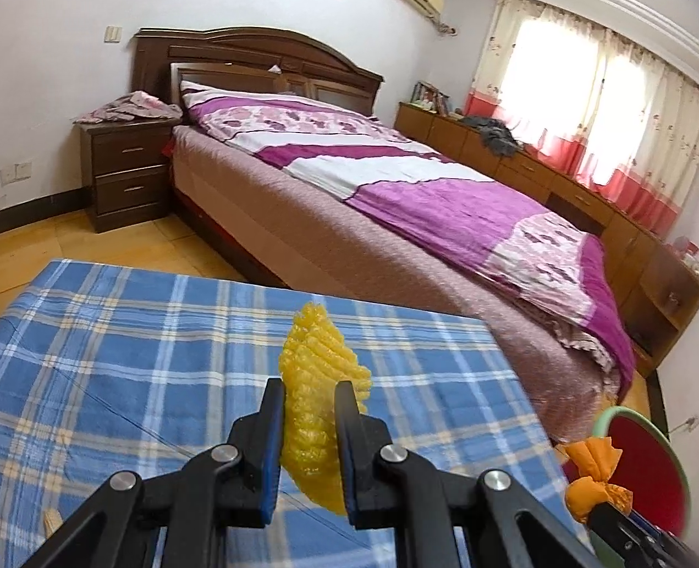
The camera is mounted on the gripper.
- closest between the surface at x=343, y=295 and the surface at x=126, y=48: The surface at x=343, y=295.
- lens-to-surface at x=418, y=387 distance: 12.3 inches.
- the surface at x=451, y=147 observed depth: 116.3 inches.
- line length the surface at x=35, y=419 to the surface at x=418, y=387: 13.2 inches.
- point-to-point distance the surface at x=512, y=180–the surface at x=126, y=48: 118.5 inches.
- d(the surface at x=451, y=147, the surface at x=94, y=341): 129.0 inches.
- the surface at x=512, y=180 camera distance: 105.8 inches.
